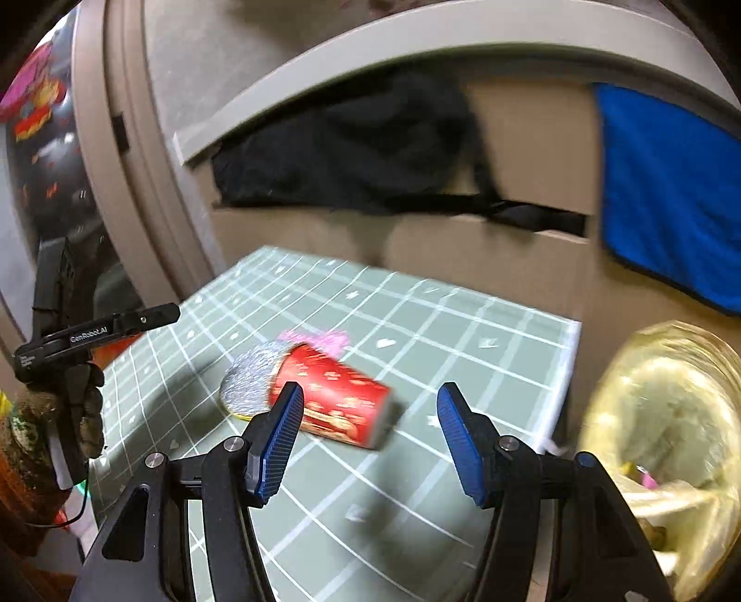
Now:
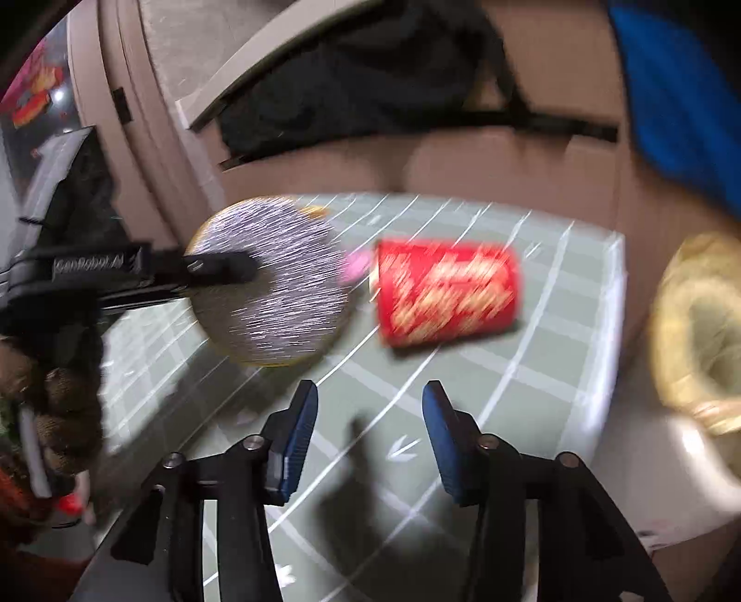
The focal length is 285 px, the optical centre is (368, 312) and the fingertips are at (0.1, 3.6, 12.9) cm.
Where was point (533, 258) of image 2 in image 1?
[490, 341]
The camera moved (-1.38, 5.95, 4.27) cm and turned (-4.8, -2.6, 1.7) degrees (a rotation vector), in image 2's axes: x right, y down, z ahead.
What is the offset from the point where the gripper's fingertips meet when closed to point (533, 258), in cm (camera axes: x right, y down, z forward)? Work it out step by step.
Same point in image 1: (490, 341)
Lens distortion: too large to triangulate
Depth ≈ 21.2 cm
Right of the camera ≈ 14.1 cm
Down from the camera ≈ -4.7 cm
Offset = (right, down, depth) − fingertips = (14.1, -4.7, 21.2) − (0.1, 3.6, 12.9) = (14.0, -8.3, 8.3) cm
Would closing now pinch that exact spot? no
